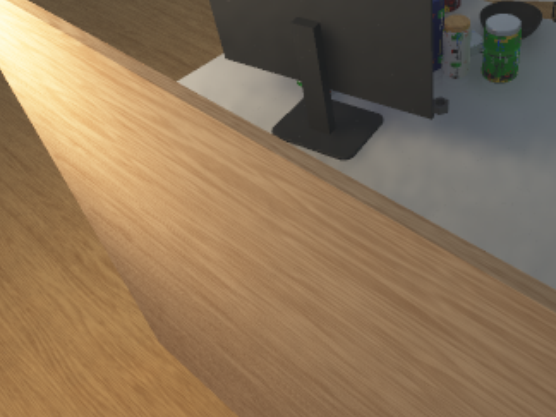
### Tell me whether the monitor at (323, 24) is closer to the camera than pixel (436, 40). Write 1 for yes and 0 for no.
1

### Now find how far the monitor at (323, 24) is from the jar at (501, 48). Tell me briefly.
0.44 m

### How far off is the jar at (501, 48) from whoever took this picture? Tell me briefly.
Roughly 1.35 m from the viewpoint.

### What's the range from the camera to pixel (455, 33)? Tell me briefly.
It's 1.38 m away.

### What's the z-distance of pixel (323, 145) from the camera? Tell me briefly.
It's 1.37 m away.

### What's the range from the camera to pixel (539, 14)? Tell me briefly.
1.52 m or so.

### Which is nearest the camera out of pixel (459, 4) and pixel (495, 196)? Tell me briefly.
Pixel (495, 196) is nearer the lens.

